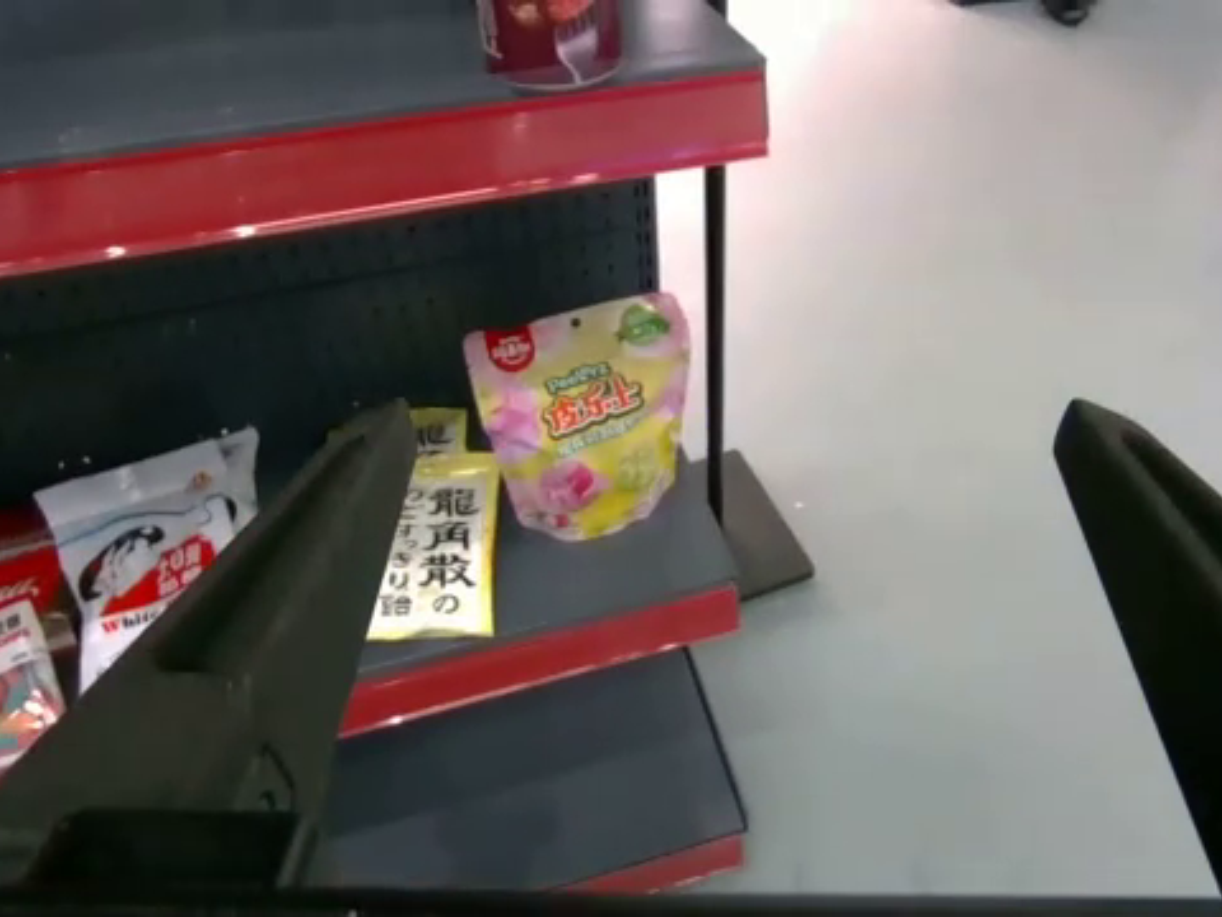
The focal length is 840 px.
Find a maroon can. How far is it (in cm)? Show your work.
Position in the image: (553, 42)
Edges: (484, 45), (619, 45)
Span in pixels = 619 - 484 = 135 px
Actual span ≈ 6.0 cm
Distance from the camera = focal length * actual span / span in pixels = 840 * 6.0 / 135 = 37.3 cm
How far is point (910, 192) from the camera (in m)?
2.089
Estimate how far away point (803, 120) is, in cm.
230.6
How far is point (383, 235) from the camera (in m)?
0.722
